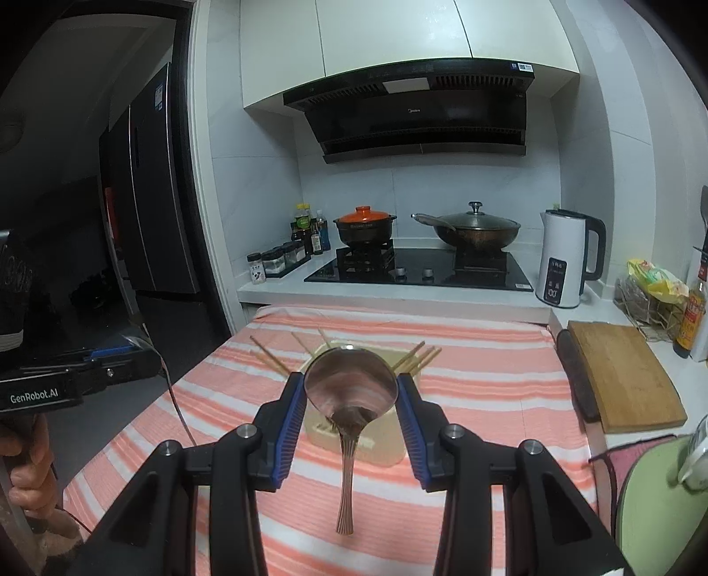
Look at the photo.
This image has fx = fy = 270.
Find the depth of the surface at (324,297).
Roughly 760 mm from the viewpoint.
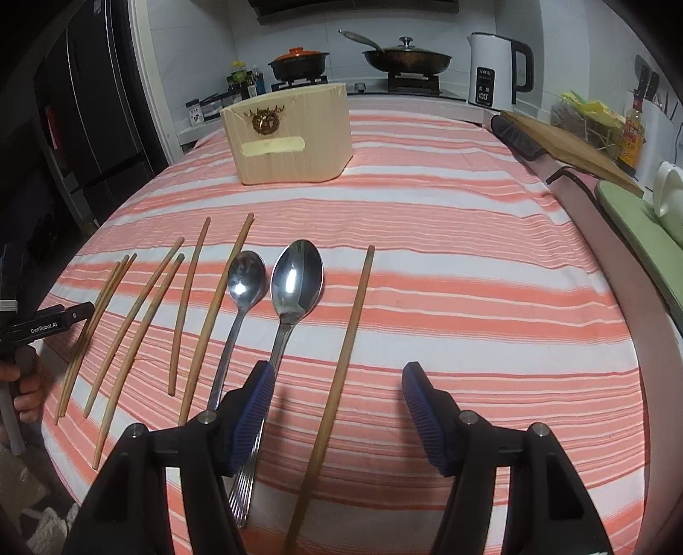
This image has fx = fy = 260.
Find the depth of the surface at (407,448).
Roughly 111 mm from the viewpoint.
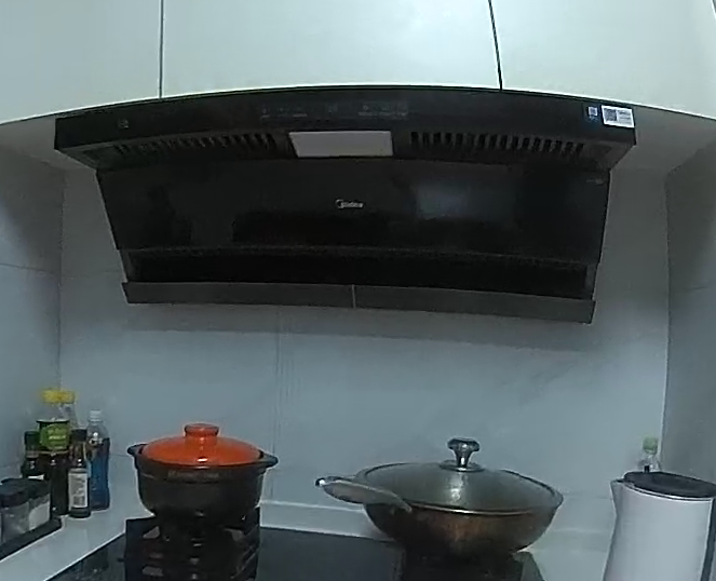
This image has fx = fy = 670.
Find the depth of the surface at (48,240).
Roughly 1182 mm from the viewpoint.
